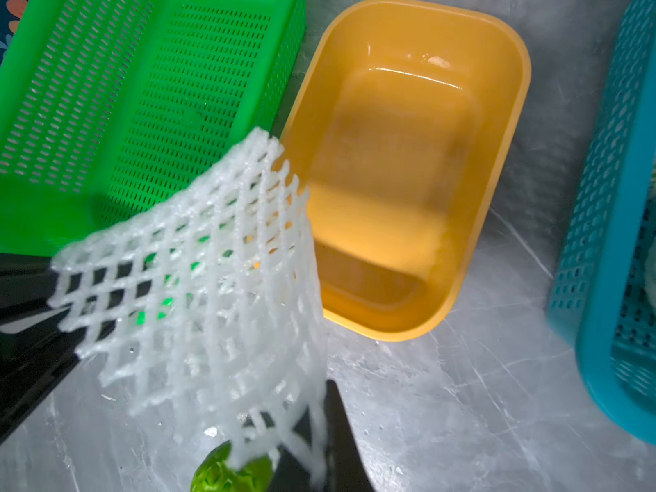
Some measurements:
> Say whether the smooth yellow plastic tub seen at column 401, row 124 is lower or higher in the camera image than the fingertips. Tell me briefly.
The smooth yellow plastic tub seen at column 401, row 124 is higher in the camera image.
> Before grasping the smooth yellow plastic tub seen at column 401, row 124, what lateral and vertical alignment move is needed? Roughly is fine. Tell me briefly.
Shift 87 mm right and 61 mm up.
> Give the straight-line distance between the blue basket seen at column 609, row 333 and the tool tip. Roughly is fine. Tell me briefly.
The gap is 152 mm.
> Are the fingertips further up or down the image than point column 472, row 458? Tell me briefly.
In the image, the fingertips appear further up.
